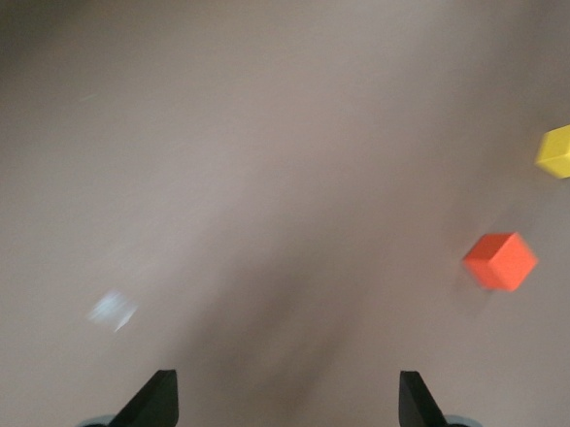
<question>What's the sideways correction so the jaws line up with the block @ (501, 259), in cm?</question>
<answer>right 22.7</answer>
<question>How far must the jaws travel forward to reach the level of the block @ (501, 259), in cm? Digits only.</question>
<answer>27.1</answer>
